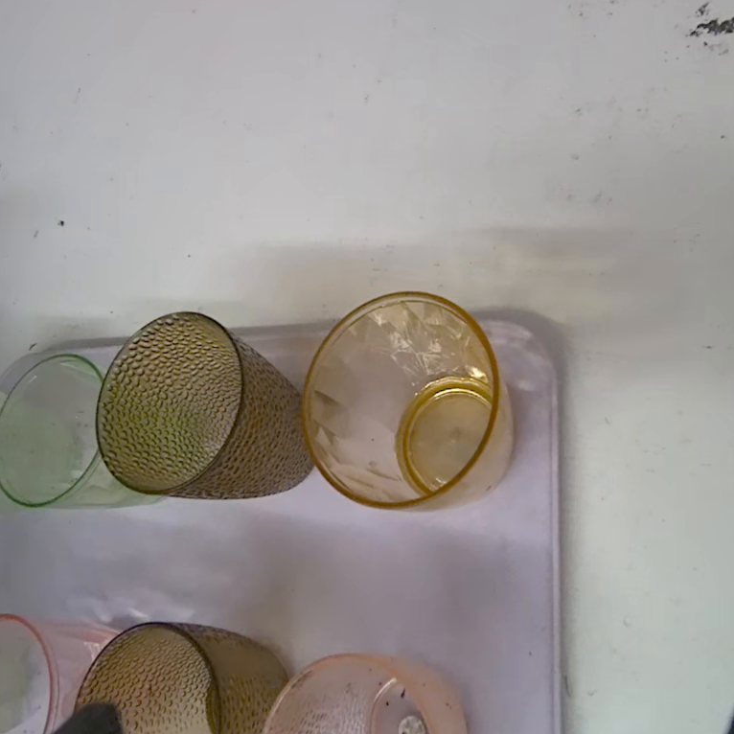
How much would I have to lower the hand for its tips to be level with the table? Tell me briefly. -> The tips are 22.4 cm up.
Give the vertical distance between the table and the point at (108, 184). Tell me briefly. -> It's 0.0 cm up.
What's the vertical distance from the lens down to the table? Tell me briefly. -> The camera is at 32.4 cm.
